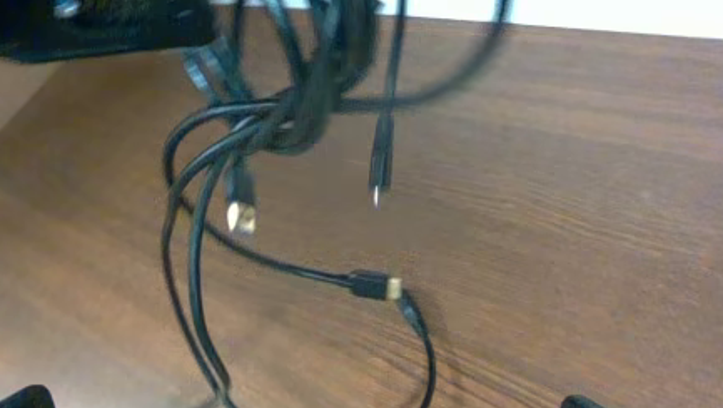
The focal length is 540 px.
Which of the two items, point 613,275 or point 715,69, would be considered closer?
point 613,275

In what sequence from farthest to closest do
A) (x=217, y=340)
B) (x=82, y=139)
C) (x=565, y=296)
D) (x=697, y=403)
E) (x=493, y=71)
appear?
(x=82, y=139), (x=493, y=71), (x=217, y=340), (x=565, y=296), (x=697, y=403)

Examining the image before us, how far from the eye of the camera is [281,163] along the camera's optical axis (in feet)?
2.015

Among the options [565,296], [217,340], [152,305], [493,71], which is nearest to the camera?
[565,296]

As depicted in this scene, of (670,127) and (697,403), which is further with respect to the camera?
(670,127)

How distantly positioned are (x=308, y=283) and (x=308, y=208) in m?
0.090

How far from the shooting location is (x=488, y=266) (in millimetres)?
471

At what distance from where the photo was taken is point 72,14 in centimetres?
16.6

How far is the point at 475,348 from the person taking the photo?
1.416 ft

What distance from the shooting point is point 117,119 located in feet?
2.503

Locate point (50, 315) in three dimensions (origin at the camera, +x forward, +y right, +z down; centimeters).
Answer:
(57.4, -35.0, 12.5)

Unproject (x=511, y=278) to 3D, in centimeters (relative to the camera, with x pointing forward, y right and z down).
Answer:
(46.0, 12.3, 6.2)

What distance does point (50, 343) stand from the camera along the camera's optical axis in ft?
1.807

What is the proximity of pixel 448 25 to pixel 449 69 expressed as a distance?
7.8 centimetres

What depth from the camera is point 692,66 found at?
53.9cm

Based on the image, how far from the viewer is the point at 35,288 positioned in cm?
60.4

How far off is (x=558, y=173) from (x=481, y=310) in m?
0.151

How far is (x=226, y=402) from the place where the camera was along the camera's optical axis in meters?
0.458

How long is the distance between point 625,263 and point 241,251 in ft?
1.144

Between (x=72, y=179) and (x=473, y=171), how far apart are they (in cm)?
53.1

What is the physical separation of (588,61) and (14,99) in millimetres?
857

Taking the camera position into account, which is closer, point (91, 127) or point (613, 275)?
point (613, 275)

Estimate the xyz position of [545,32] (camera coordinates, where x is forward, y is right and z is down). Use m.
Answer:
(0.619, 0.198, -0.186)
